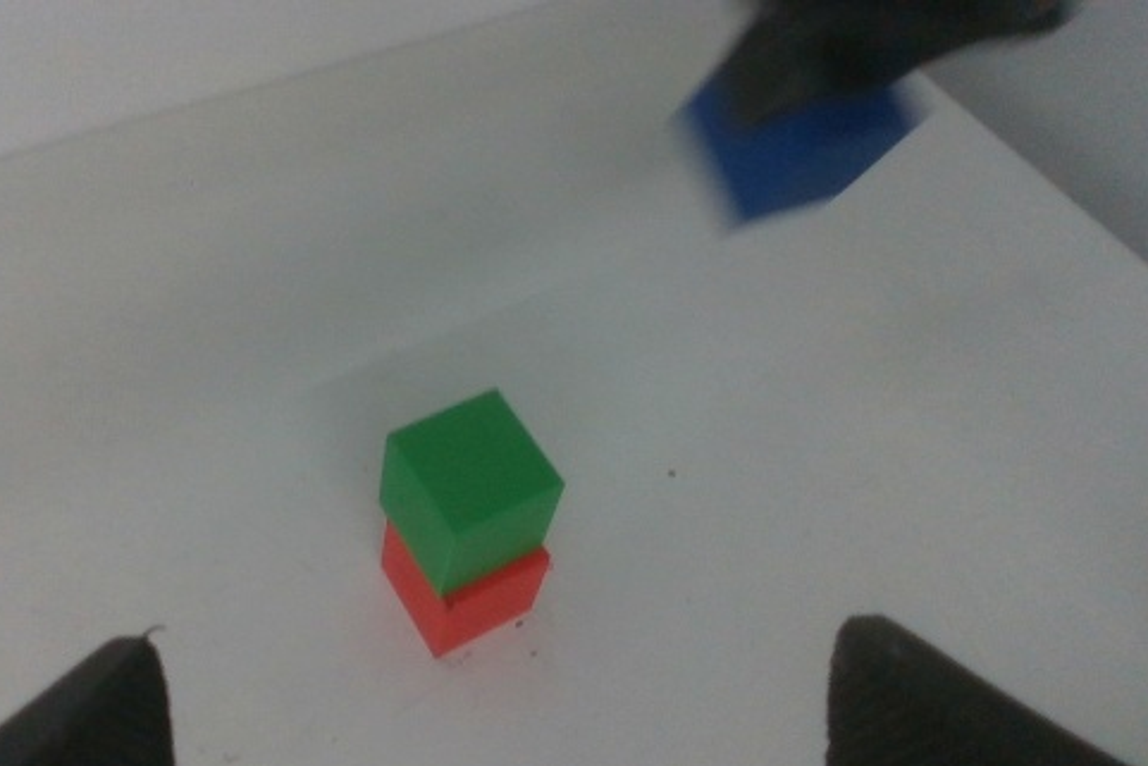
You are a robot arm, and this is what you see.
width (the green cube) (centimeters):
6.5
distance from camera to the green cube (centimeters):
39.0
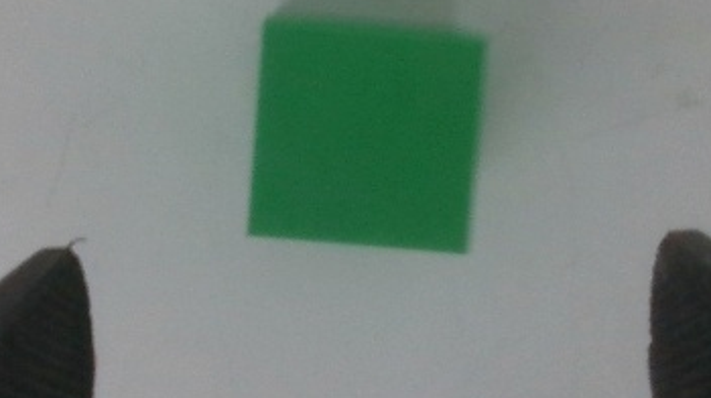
distance from camera to the green cube (centimeters):
19.9
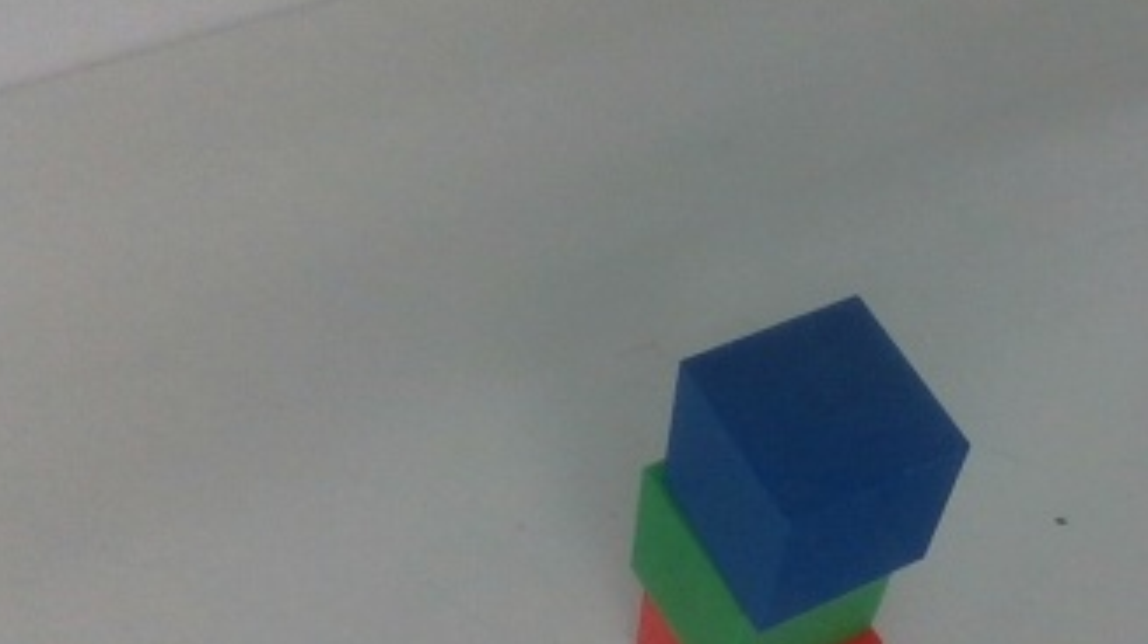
distance from camera to the blue cube (centimeters):
36.0
